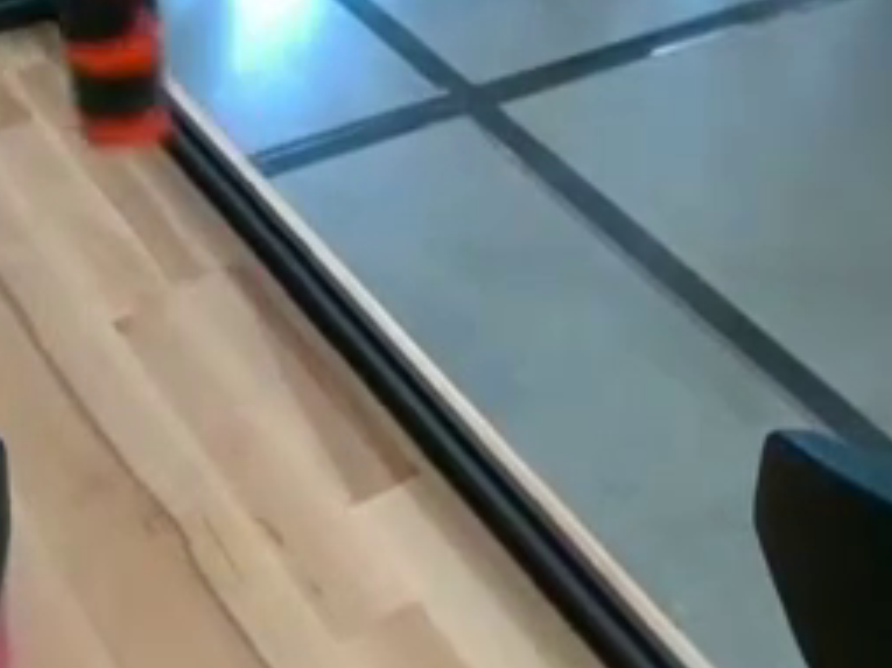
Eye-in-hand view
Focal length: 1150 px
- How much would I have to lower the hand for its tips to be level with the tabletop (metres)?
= 0.363
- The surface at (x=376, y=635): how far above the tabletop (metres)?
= 0.000
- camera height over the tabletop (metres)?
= 0.452
